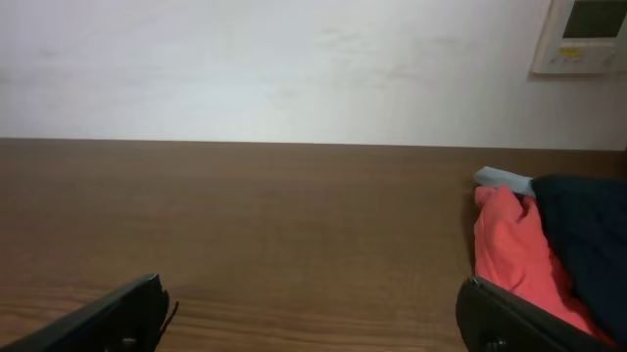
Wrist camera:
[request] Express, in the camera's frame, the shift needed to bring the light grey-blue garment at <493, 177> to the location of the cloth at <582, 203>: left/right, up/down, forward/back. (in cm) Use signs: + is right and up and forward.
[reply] (+4.3, -2.8, -9.3)
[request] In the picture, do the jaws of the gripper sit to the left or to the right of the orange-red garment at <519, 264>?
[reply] left
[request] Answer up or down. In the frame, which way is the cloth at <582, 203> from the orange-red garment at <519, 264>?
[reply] up
